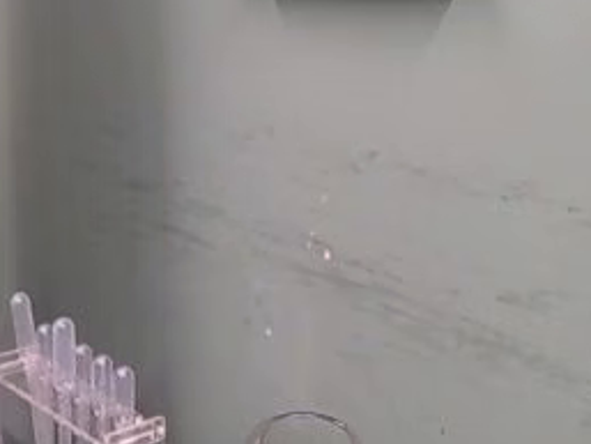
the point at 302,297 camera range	96.4 cm
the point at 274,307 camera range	99.8 cm
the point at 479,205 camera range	78.6 cm
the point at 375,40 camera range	84.7 cm
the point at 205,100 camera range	103.8 cm
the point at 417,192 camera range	83.5 cm
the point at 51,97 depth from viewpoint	129.5 cm
